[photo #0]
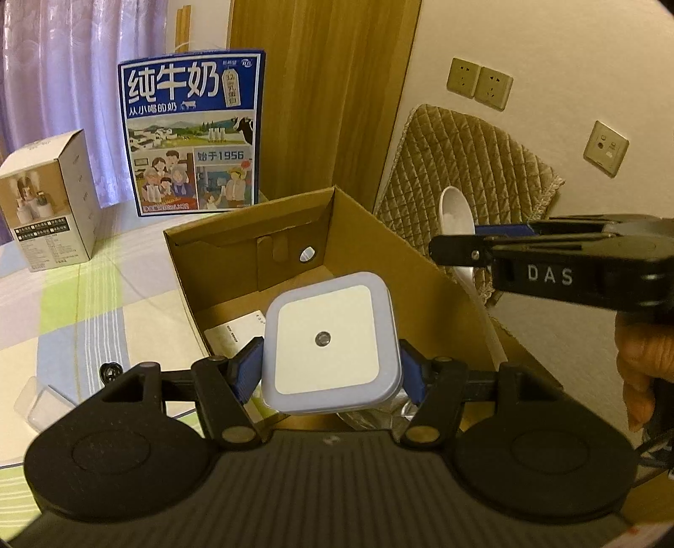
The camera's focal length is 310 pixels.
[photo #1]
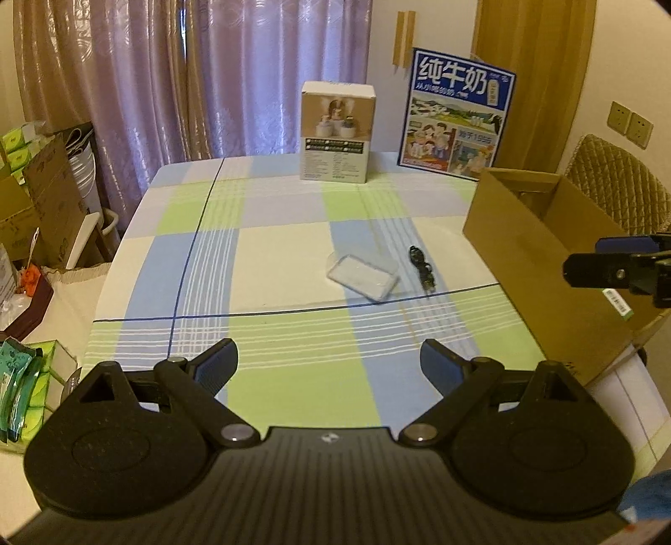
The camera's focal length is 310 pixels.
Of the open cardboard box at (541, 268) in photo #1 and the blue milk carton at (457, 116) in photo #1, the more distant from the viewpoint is the blue milk carton.
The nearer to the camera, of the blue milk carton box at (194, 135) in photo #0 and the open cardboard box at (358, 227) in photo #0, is the open cardboard box.
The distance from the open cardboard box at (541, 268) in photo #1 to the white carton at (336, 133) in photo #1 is 40.9 cm.
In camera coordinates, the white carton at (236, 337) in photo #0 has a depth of 35.0 cm.
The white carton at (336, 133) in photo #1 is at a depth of 53.4 cm.
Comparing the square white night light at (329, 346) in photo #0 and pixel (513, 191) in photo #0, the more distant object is pixel (513, 191) in photo #0.
